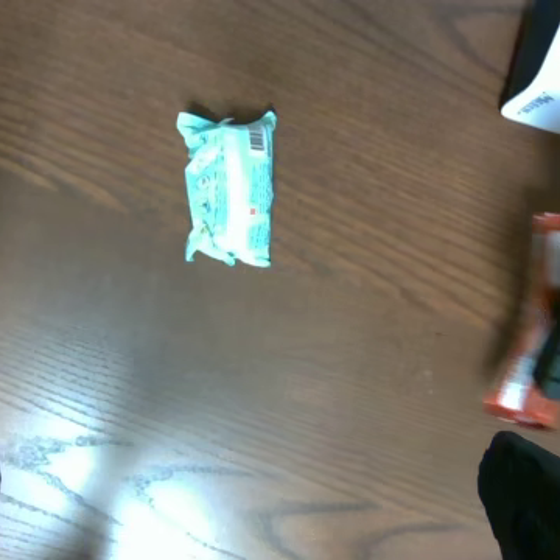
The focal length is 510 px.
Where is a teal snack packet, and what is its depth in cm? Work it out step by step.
Location: (231, 150)
Edges: (227, 119), (227, 263)
Size in the image = 263 - 119 = 144 px
Actual size ≈ 11.4 cm
Distance = focal length · actual size / size in the image = 510 · 11.4 / 144 = 40.4 cm
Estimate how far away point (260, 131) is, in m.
0.40
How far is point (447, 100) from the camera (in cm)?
44.1
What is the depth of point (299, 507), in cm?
44.3
